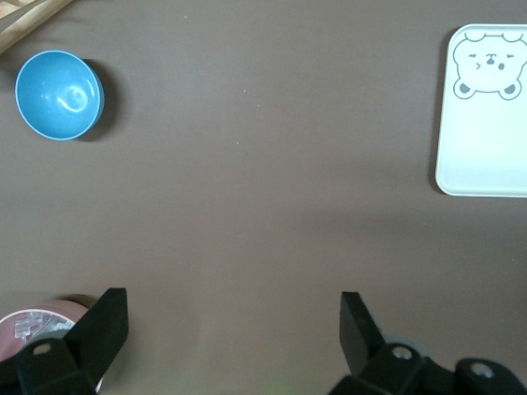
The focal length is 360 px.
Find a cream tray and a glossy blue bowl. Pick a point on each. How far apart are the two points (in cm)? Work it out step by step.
Cream tray: at (498, 133), depth: about 57.8 cm
Glossy blue bowl: at (59, 95), depth: about 58.7 cm
Difference in the image plane: about 71.2 cm
Depth difference = 58.7 - 57.8 = 0.9 cm
Distance = sqrt(difference in the image plane^2 + depth difference^2) = sqrt(71.2^2 + 0.9^2) = 71.2 cm
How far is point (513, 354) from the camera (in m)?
0.64
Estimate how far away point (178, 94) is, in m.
0.60
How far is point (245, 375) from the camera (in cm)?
67.1
